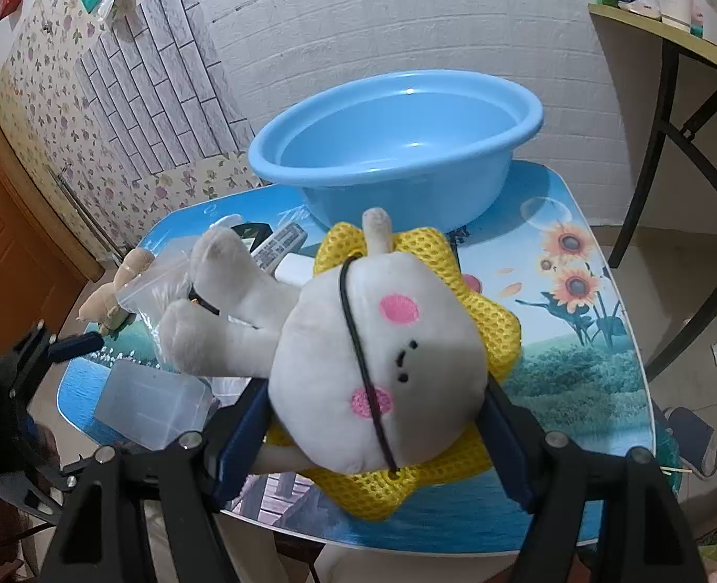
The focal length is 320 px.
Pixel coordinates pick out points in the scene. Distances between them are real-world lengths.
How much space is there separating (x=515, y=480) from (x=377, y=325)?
0.057 metres

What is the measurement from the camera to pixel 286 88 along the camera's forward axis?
0.678 m

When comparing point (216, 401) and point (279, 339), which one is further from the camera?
point (216, 401)

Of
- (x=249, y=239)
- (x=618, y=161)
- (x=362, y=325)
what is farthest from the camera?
(x=618, y=161)

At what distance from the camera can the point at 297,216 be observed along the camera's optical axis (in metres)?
0.326

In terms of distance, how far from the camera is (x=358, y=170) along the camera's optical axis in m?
0.167

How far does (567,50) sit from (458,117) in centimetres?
49.8

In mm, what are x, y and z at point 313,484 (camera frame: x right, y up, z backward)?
(-26, -107, -154)

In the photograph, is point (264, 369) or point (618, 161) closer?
point (264, 369)

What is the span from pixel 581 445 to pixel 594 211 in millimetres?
914

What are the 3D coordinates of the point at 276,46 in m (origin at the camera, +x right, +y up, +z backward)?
(-0.203, 0.578, -0.585)

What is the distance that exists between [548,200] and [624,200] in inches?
30.23

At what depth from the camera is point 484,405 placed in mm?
93

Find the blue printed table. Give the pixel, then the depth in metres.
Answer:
(577, 354), 0.160 metres

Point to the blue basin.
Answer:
(398,144)

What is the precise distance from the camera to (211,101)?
0.720m

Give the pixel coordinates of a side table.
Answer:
[692,50]

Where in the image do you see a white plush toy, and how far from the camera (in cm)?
[371,354], 8.4 cm

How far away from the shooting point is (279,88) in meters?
0.679

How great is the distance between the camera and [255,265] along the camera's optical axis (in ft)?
0.330

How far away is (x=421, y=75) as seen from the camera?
0.304 meters
